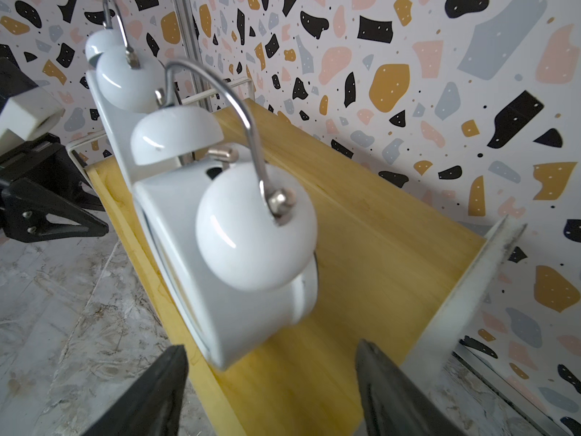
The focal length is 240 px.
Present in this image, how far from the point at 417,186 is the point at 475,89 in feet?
0.47

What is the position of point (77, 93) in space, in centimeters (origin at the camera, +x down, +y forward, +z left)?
(-28.6, 56.2, 52.8)

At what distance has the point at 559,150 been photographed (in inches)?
10.65

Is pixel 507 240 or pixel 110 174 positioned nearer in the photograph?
pixel 507 240

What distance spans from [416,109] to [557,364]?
389 mm

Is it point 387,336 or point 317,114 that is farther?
point 317,114

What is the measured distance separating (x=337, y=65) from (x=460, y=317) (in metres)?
0.39

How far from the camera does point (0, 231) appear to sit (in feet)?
0.74

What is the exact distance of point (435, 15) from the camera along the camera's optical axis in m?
0.29

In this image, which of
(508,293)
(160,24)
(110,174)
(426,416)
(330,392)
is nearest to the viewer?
(426,416)

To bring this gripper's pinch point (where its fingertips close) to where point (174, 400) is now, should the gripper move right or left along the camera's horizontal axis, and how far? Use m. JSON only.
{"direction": "left", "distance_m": 0.034}

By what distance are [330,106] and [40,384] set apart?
676 mm

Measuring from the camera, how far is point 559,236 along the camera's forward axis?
30.5 centimetres

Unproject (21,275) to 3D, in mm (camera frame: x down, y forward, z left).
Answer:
(120, 498, 601)

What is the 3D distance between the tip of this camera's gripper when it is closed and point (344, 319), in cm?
6.1

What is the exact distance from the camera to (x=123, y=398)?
0.06 meters

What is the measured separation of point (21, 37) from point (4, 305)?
0.52 m

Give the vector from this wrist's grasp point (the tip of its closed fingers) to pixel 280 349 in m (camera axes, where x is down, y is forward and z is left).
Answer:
(0.016, 0.036, -0.001)

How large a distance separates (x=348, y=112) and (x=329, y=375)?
399 mm

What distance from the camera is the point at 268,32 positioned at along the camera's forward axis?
0.47 meters

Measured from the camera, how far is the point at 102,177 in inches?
8.42

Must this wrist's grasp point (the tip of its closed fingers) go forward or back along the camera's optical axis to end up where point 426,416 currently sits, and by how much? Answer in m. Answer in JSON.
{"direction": "back", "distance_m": 0.032}

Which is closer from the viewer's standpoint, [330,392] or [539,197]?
[330,392]

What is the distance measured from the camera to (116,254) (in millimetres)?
542

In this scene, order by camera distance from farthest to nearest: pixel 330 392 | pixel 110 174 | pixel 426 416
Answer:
pixel 110 174, pixel 330 392, pixel 426 416

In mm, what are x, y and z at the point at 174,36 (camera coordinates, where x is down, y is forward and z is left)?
(-460, 636, 316)

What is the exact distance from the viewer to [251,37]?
506 millimetres
